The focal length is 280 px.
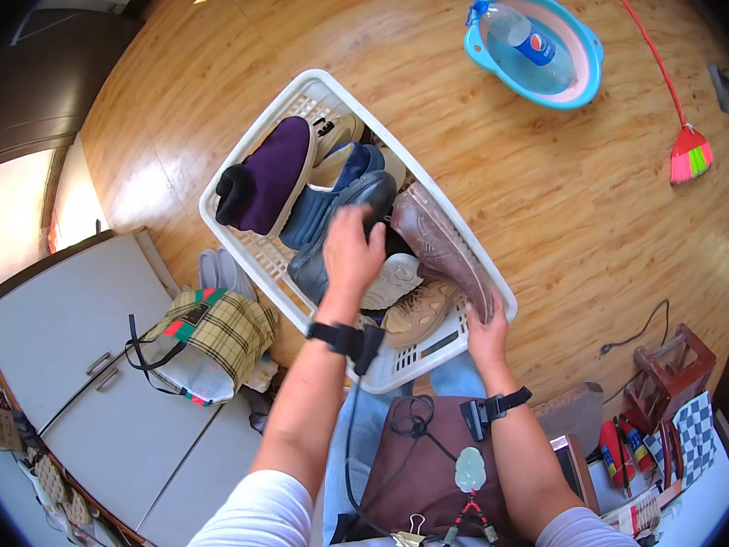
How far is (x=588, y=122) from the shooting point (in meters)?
0.50

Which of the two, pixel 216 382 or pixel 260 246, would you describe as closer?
pixel 260 246

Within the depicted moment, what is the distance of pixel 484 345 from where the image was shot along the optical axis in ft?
1.27

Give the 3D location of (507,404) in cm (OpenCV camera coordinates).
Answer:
(19.9, 18.1, 32.1)

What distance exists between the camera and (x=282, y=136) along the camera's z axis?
16.42 inches

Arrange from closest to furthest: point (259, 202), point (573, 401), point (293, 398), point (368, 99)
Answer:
1. point (293, 398)
2. point (259, 202)
3. point (368, 99)
4. point (573, 401)

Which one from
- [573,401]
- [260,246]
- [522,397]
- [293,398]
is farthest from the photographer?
[573,401]

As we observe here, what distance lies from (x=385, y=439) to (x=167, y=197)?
3.393 ft

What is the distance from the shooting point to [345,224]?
36.4 centimetres

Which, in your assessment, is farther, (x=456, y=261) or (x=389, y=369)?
(x=389, y=369)

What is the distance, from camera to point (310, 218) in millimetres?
512

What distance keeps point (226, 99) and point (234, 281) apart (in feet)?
1.94

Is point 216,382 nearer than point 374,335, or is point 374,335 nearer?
point 374,335

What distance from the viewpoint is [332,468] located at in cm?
43.5

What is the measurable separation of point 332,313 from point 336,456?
334mm

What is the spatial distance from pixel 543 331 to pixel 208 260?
3.743 ft

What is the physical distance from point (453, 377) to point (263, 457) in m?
0.50

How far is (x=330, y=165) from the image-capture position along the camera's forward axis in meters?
0.51

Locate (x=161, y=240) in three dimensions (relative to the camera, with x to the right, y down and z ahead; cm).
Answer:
(-80.4, -13.2, 88.6)

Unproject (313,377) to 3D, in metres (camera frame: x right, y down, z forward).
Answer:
(-0.058, 0.118, 0.299)

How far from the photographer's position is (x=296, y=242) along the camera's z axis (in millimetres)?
544

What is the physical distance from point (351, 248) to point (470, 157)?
0.48m

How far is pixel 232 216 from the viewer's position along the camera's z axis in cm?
47.6
